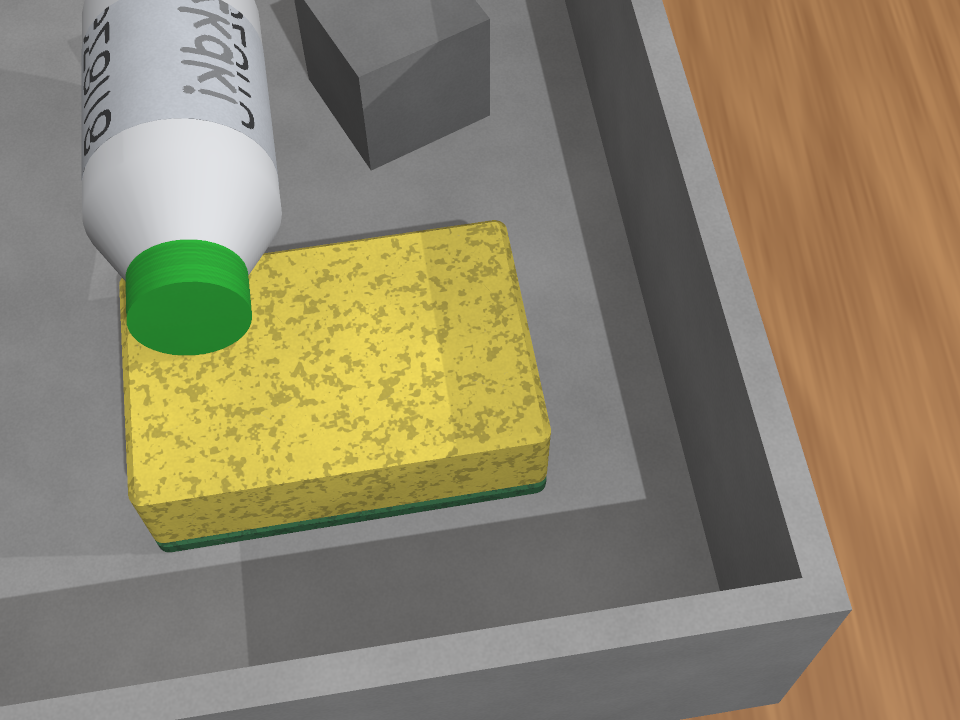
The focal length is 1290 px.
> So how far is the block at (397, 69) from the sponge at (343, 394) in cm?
10.3
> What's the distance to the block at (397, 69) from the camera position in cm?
37.0
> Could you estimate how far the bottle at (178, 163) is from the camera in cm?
31.1
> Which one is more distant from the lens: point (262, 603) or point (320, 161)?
point (320, 161)
